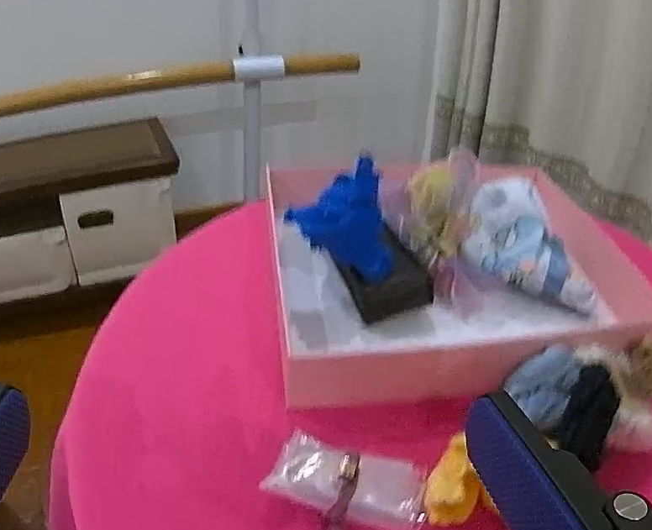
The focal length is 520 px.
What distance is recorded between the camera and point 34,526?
0.956 metres

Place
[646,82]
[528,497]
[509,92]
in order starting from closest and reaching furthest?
[528,497] → [646,82] → [509,92]

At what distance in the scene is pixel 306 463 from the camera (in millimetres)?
289

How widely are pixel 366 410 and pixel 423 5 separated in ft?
5.963

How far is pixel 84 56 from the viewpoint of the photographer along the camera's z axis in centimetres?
139.4

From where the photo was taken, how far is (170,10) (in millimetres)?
1435

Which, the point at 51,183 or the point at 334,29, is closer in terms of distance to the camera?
the point at 51,183

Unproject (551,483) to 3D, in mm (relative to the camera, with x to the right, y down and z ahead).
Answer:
(43, 40, 87)

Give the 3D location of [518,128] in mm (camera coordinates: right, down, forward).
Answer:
(622, -420, 1584)

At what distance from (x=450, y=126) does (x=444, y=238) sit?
4.828 ft

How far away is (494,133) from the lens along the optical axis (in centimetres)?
160.9

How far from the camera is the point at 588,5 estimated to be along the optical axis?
1194 mm

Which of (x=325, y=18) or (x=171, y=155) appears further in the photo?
(x=325, y=18)

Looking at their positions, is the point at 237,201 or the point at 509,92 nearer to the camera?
the point at 509,92

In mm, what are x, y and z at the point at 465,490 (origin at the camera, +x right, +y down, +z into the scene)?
(79, 123, 269)

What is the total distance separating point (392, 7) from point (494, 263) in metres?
1.605

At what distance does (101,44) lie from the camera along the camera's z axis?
1396 mm

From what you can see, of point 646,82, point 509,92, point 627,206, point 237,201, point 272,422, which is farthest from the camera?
point 237,201

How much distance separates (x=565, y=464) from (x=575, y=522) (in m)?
0.017

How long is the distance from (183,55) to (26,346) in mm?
1014

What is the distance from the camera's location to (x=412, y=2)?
5.842 feet

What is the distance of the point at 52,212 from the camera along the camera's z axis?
1.315 metres

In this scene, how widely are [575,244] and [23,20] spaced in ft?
4.955
